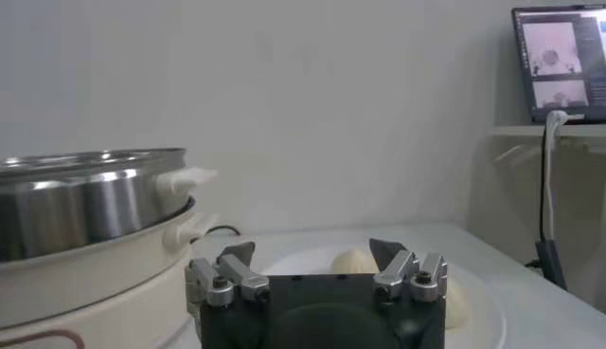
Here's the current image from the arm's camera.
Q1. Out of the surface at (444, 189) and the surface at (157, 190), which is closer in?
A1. The surface at (157, 190).

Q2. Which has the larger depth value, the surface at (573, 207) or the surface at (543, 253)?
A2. The surface at (573, 207).

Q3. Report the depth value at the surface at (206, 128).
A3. 683 mm.

